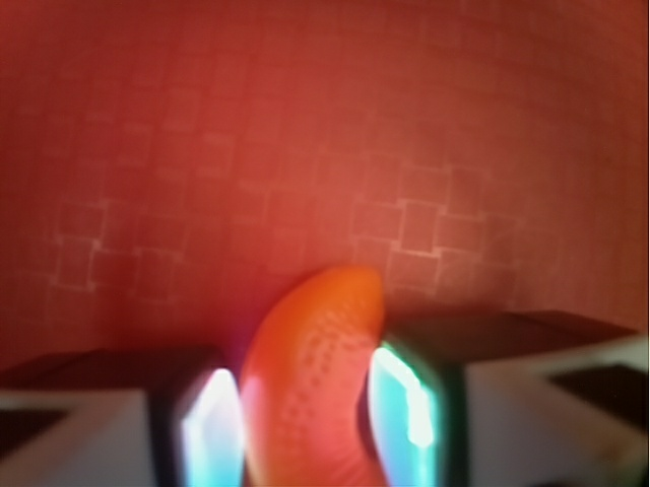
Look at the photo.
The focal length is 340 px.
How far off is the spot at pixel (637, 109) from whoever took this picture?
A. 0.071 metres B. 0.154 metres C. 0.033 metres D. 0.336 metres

A.

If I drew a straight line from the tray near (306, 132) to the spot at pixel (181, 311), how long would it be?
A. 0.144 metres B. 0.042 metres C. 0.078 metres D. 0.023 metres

B.

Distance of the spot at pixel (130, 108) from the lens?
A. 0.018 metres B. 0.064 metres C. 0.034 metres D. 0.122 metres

B.

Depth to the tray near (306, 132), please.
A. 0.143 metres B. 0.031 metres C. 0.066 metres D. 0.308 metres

C.

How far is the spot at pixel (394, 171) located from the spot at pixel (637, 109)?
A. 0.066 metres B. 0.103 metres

A.

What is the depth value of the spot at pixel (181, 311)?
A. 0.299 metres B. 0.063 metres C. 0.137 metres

B.

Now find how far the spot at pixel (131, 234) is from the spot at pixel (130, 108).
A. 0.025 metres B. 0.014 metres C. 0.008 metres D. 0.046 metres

A.

